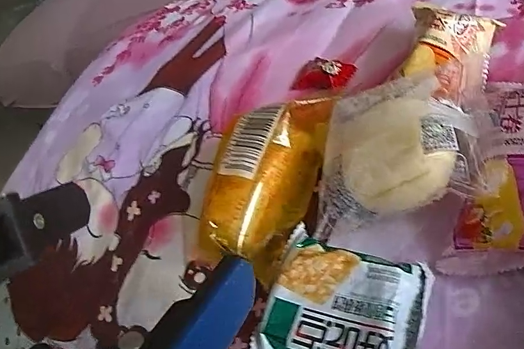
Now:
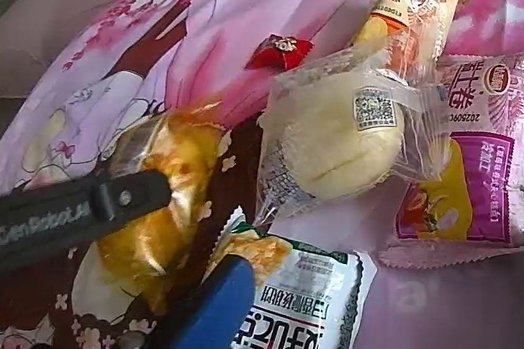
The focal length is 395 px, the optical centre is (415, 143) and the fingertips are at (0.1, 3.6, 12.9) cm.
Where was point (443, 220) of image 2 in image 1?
[498, 232]
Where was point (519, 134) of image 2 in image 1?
out of view
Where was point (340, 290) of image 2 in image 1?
[406, 297]
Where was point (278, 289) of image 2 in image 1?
[348, 298]
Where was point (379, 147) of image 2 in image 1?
[440, 168]
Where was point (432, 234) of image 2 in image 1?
[487, 245]
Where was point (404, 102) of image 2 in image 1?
[462, 128]
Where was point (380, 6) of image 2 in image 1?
[426, 34]
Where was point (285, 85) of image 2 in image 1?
[349, 110]
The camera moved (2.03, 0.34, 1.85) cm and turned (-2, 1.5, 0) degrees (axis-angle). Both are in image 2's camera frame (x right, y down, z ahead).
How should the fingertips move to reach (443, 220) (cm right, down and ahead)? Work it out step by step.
Match in image 1: (498, 232)
Lens distortion: small
Without the rotation = (498, 232) rotated by (2, -1.5, 0) degrees = (487, 217)
Shift in x = 487 - 443 = 44 px
Pixels from centre = 487 - 415 = 72 px
Depth = (focal length * move right - pixels from centre * move ahead) / shift = (395 * 2.03 - 72 * 1.85) / 44 = (801.85 - 133.2) / 44 = 668.65 / 44 = 15.2 cm
Right of the camera = (x - centre x) * depth / focal length = (443 - 415) * 15.2 / 395 = 1.1 cm
Down from the camera = (y - centre y) * depth / focal length = (220 - 143) * 15.2 / 395 = 3.0 cm
Offset = (right, down, depth) - fingertips = (1.1, 3.0, 15.2) - (0.1, 3.6, 12.9) = (1.0, -0.6, 2.3) cm
Would the fingertips close on that exact spot? no
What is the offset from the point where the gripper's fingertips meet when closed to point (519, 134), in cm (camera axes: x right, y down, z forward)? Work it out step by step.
Match in image 1: out of view, so can't triangulate
Estimated depth ~ 14.8 cm
Right of the camera = (x - centre x) * depth / focal length = (519 - 415) * 14.8 / 395 = 3.9 cm
Down from the camera = (y - centre y) * depth / focal length = (134 - 143) * 14.8 / 395 = -0.3 cm
Offset = (right, down, depth) - fingertips = (3.9, -0.3, 14.8) - (0.1, 3.6, 12.9) = (3.8, -3.9, 1.9) cm
Would the fingertips close on that exact spot? no
